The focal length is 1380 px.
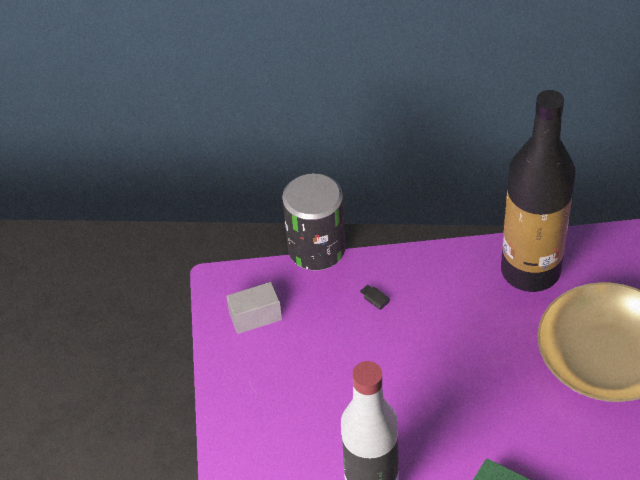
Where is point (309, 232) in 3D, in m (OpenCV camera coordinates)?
(-0.013, -0.009, 1.690)

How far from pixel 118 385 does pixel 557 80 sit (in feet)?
2.601

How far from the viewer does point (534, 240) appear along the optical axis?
163.7cm

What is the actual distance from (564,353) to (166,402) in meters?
0.478

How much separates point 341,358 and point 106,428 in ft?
0.957

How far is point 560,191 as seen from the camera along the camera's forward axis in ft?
5.162

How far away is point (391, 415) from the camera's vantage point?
1.433 metres

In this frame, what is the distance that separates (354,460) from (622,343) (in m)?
0.395

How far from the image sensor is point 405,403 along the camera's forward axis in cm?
162.4

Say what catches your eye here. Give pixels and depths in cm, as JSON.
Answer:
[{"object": "plug", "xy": [375, 297], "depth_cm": 171.1}]

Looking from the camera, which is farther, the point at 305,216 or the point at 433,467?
the point at 305,216

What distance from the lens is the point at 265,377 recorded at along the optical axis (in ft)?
5.433

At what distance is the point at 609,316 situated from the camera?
1677 millimetres

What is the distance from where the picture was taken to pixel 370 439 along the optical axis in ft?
4.678

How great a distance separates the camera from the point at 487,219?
225.7 centimetres

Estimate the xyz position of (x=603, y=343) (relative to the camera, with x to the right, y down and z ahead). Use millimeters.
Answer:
(341, 124, 1658)

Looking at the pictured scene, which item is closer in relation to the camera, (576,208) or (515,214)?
(515,214)

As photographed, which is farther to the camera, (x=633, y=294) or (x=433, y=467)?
(x=633, y=294)
